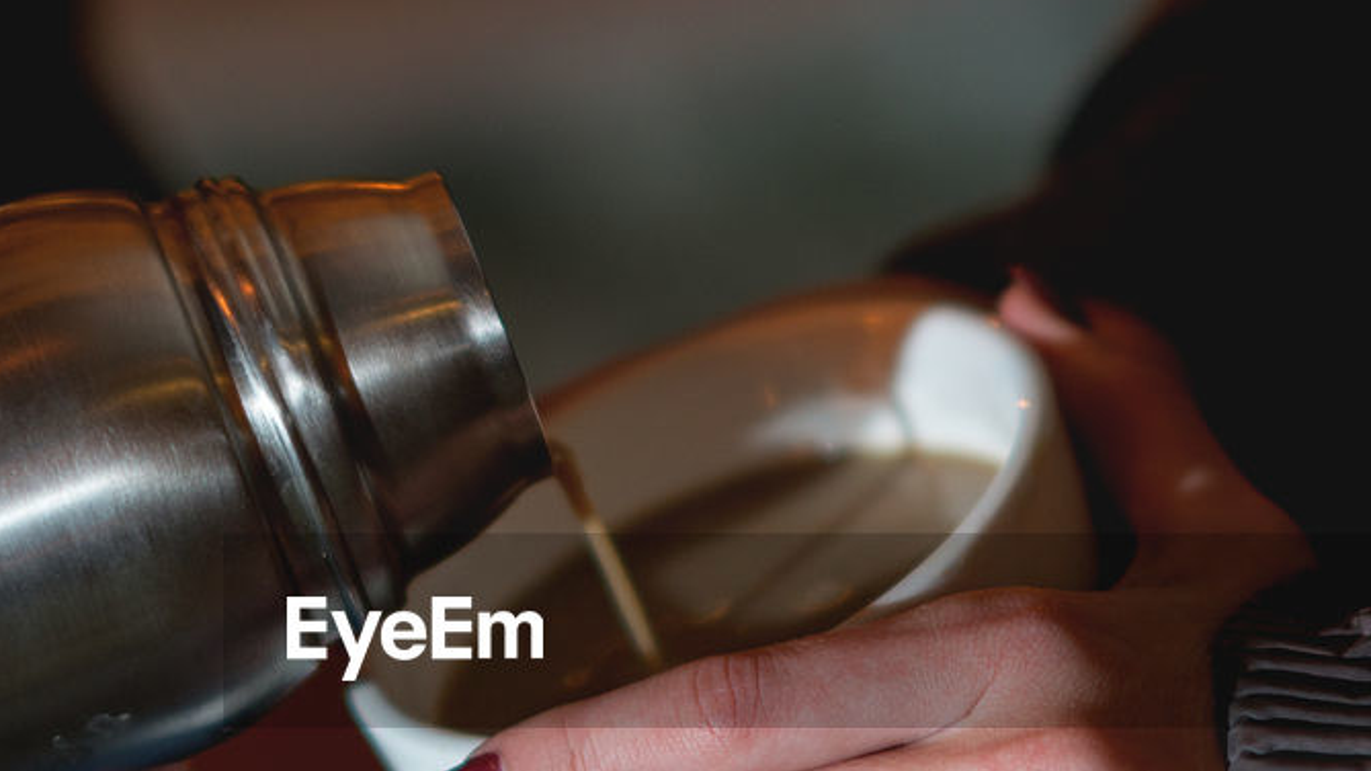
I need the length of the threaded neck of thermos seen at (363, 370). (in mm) About 54 mm
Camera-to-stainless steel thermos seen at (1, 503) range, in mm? About 260 mm
